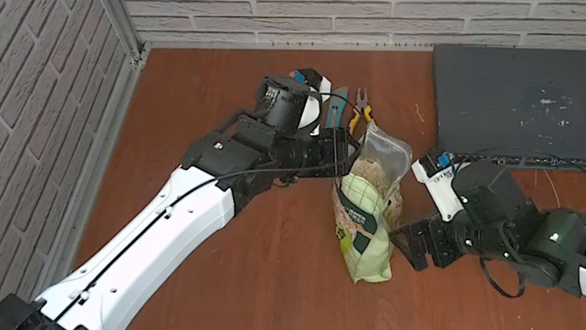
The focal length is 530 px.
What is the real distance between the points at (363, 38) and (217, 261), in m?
0.60
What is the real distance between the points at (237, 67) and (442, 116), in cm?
49.7
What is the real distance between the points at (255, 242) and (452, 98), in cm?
48.2
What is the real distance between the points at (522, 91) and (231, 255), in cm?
65.4
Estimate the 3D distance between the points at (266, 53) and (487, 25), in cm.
51.8
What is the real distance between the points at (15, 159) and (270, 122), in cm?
52.0
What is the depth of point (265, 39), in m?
1.27
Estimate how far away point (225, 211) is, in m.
0.53
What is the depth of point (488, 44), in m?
1.27
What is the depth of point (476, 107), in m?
1.08
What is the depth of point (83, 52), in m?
1.07
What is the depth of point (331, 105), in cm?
111.2
